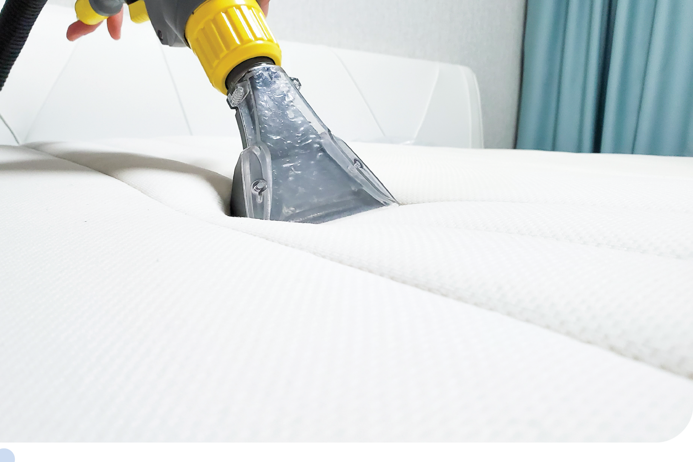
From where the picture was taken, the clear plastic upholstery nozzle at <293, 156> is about 528mm away.
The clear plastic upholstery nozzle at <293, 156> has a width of 107mm.
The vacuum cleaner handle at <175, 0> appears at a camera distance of 611mm.
